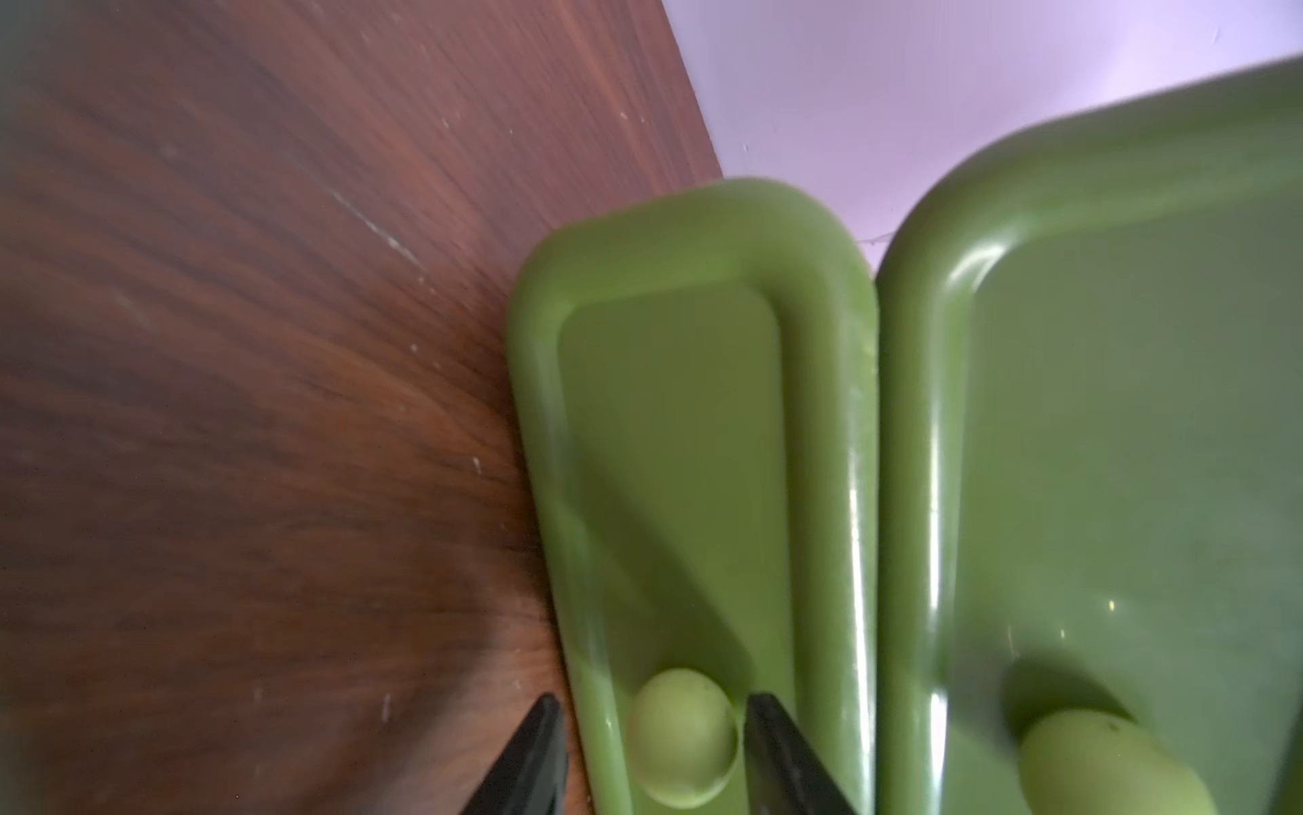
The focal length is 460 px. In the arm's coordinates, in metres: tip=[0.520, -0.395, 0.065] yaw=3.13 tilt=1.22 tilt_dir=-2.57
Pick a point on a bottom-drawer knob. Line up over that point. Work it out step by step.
Bottom-drawer knob: pixel (680, 737)
Going straight down, the gripper lands at: (651, 700)
Gap right in the image ≈ -0.001 m
Gap up in the image ≈ -0.005 m
Image right, in the arm's axes = (cos(yaw), sin(yaw)) = (cos(3.13), sin(3.13)) = (-1.000, 0.012)
Image up, in the arm's axes = (-sin(yaw), cos(yaw)) = (-0.012, -1.000)
Move = gap right × image right + gap up × image up = -0.001 × (-1.000, 0.012) + (-0.005) × (-0.012, -1.000) = (0.001, 0.005) m
New position = tip + move = (0.520, -0.395) + (0.001, 0.005) = (0.521, -0.390) m
Distance to move = √(0.001² + 0.005²) = 0.005 m
Lined up before moving (within 0.02 m)? 0.005 < 0.02, so yes
